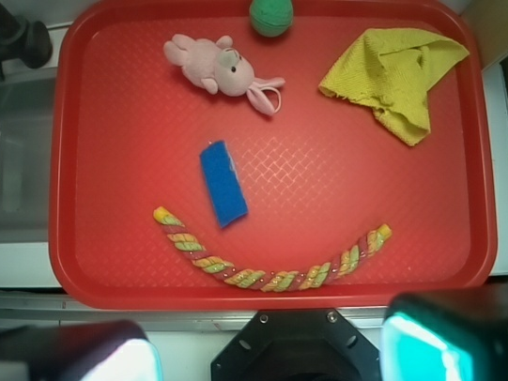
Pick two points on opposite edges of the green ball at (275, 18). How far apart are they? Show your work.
Physical span: about 3.9 cm
Edge pixels: (250, 18), (292, 18)
Span in the image = 292 - 250 = 42 px
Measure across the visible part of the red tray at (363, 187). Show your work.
Physical span: about 40.9 cm
Edge pixels: (52, 155), (489, 155)
Span in the image = 489 - 52 = 437 px
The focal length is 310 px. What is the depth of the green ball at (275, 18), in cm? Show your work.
Depth = focal length * physical span / span in the image = 310 * 3.9 / 42 = 28.8 cm
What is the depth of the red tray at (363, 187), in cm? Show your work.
Depth = focal length * physical span / span in the image = 310 * 40.9 / 437 = 29.0 cm
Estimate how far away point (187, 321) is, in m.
0.284
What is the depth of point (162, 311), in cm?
27.2
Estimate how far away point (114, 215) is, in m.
0.286
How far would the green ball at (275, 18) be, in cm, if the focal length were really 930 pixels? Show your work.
Depth = focal length * physical span / span in the image = 930 * 3.9 / 42 = 86.4 cm
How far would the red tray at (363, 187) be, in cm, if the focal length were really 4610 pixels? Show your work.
Depth = focal length * physical span / span in the image = 4610 * 40.9 / 437 = 431.5 cm
